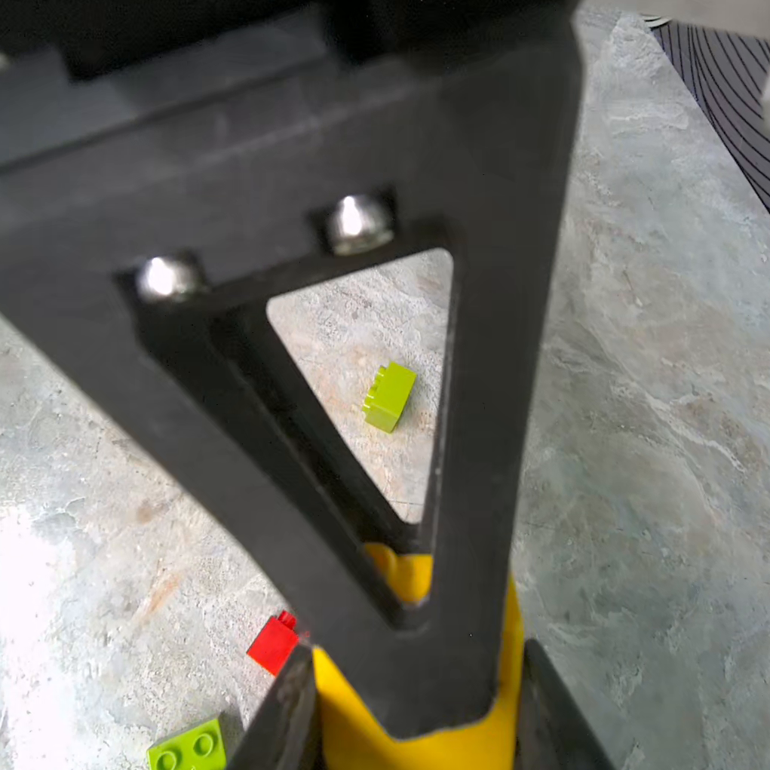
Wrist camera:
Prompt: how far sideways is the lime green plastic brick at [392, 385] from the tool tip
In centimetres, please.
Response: 1.3 centimetres left

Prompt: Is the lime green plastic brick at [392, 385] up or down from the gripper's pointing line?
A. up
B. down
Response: B.

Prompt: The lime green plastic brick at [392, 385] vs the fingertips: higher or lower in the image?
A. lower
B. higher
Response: B.

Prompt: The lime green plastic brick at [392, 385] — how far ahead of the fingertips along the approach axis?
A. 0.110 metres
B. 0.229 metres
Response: B.

